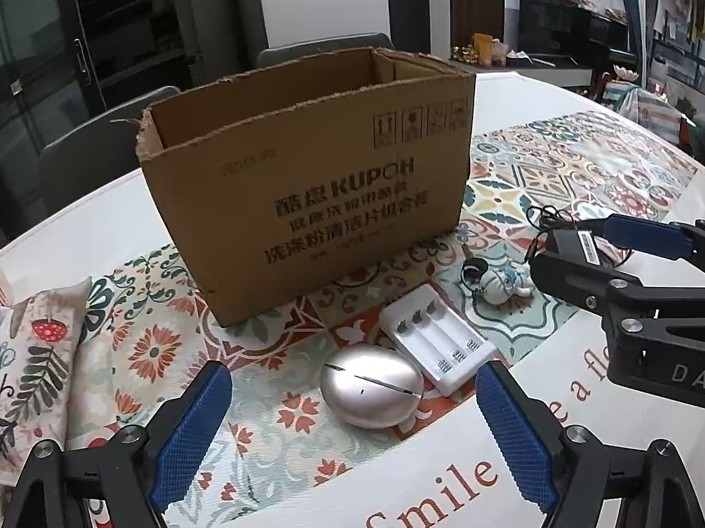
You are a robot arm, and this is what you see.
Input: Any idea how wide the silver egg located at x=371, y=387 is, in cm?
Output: I'd say 6.0 cm.
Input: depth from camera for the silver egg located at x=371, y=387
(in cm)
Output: It's about 18.4 cm away.
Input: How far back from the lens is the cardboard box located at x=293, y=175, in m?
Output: It's 0.194 m away.
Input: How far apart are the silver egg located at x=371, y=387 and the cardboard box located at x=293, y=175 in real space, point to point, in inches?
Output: Around 5.1 in, point to point.
